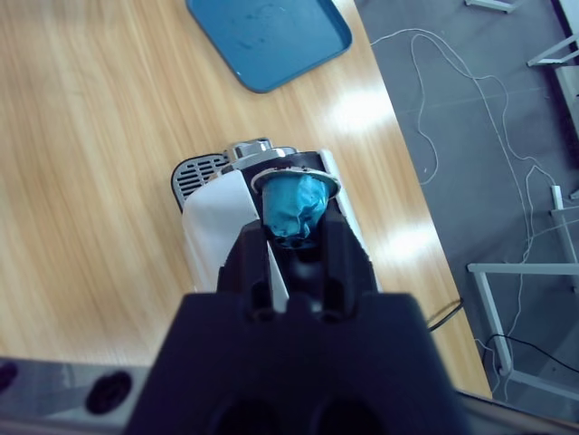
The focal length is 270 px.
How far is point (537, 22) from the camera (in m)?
2.591
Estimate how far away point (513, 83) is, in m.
2.197
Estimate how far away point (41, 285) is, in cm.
25.6
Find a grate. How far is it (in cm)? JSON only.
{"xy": [194, 171], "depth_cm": 31.0}
